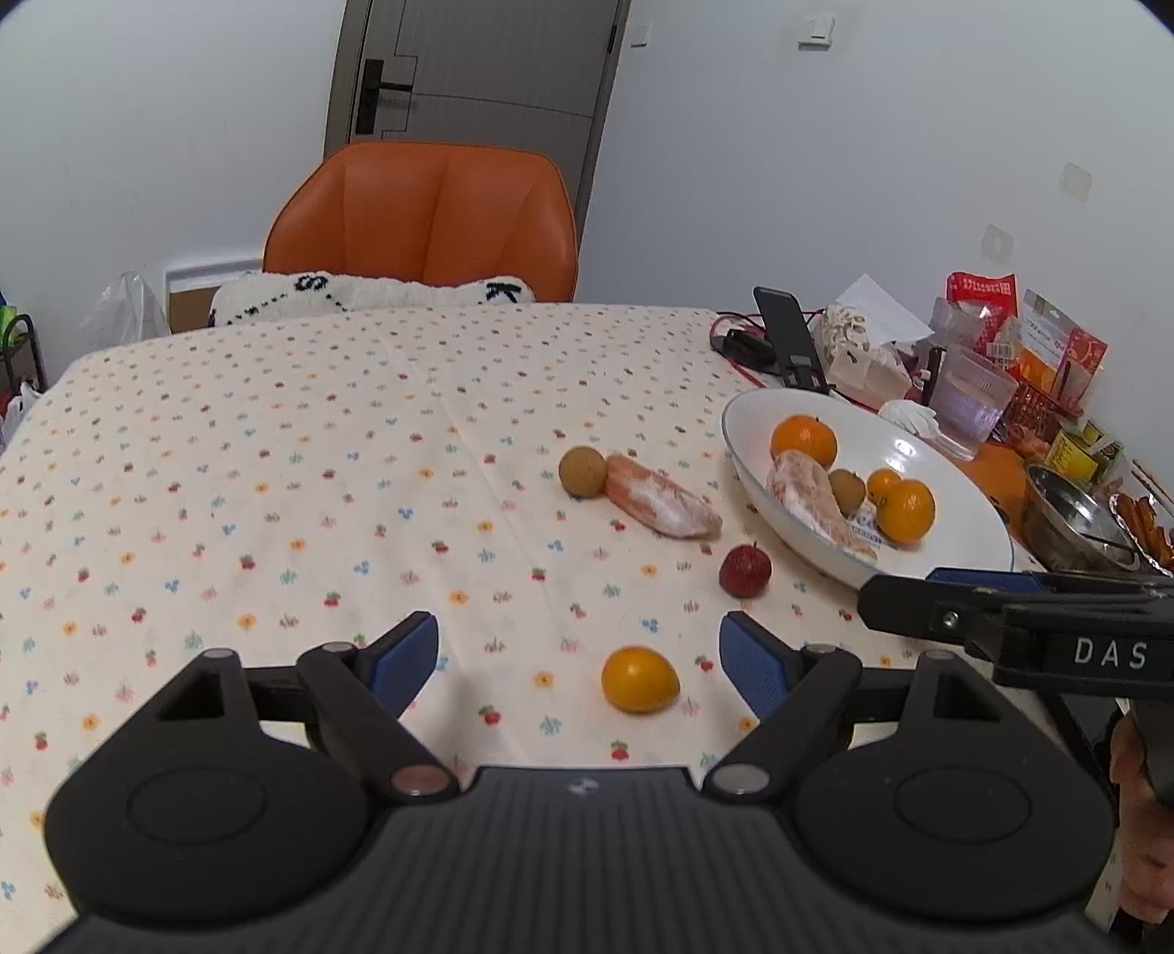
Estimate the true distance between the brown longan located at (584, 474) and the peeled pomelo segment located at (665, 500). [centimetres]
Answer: About 4.3 cm, straight-line.
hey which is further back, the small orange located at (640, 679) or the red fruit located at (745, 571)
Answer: Probably the red fruit.
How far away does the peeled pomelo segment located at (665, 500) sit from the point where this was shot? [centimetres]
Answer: I'd estimate 26.8 cm.
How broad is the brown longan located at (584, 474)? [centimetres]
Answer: I'd put it at 2.5 cm.
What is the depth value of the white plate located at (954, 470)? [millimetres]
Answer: The depth is 330 mm.
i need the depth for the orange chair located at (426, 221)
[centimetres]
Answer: The orange chair located at (426, 221) sits about 74.4 cm away.
